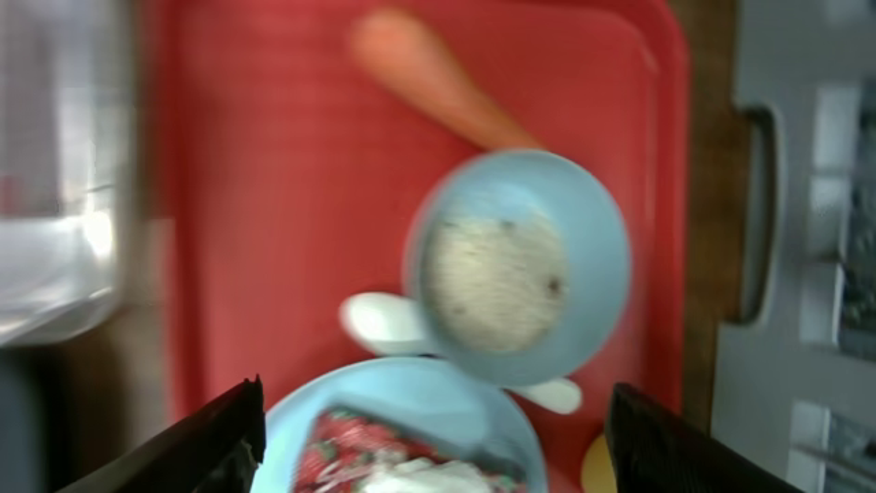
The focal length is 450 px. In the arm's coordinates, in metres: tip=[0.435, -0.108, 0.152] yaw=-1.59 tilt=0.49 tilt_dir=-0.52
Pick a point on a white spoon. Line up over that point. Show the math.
White spoon: pixel (378, 314)
Spot straight below the gripper: (367, 299)
Gap right in the picture ≈ 0.006 m
Gap up in the picture ≈ -0.008 m
Picture right, in the arm's axes = (cos(yaw), sin(yaw)) = (cos(-1.59), sin(-1.59)) = (-0.019, -1.000)
Picture up, in the arm's axes = (-sin(yaw), cos(yaw)) = (1.000, -0.019)
Move = gap right · picture right + gap up · picture up = 0.006 · (-0.019, -1.000) + (-0.008) · (1.000, -0.019) = (-0.008, -0.006) m
Target = tip + move = (0.435, -0.108) + (-0.008, -0.006) = (0.427, -0.114) m
Distance to move = √((-0.008)² + (-0.006)²) = 0.010 m
Lined up to begin with (within 0.02 m)? 0.010 < 0.02, so yes
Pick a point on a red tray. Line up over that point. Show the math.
Red tray: pixel (303, 162)
Spot straight below the gripper: (367, 299)
Gap right in the picture ≈ -0.034 m
Gap up in the picture ≈ 0.074 m
Picture right, in the arm's axes = (cos(yaw), sin(yaw)) = (cos(-1.59), sin(-1.59)) = (-0.019, -1.000)
Picture up, in the arm's axes = (-sin(yaw), cos(yaw)) = (1.000, -0.019)
Move = gap right · picture right + gap up · picture up = -0.034 · (-0.019, -1.000) + 0.074 · (1.000, -0.019) = (0.075, 0.033) m
Target = tip + move = (0.435, -0.108) + (0.075, 0.033) = (0.510, -0.075) m
Distance to move = √(0.075² + 0.033²) = 0.082 m
Lined up to begin with (within 0.02 m)? 0.082 ≥ 0.02, so no
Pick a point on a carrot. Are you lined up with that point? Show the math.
Carrot: pixel (400, 52)
Spot straight below the gripper: (367, 299)
Gap right in the picture ≈ 0.012 m
Gap up in the picture ≈ 0.123 m
Picture right, in the arm's axes = (cos(yaw), sin(yaw)) = (cos(-1.59), sin(-1.59)) = (-0.019, -1.000)
Picture up, in the arm's axes = (-sin(yaw), cos(yaw)) = (1.000, -0.019)
Move = gap right · picture right + gap up · picture up = 0.012 · (-0.019, -1.000) + 0.123 · (1.000, -0.019) = (0.123, -0.014) m
Target = tip + move = (0.435, -0.108) + (0.123, -0.014) = (0.558, -0.122) m
Distance to move = √(0.123² + (-0.014)²) = 0.124 m
Lined up (within 0.02 m)? 0.124 ≥ 0.02, so no
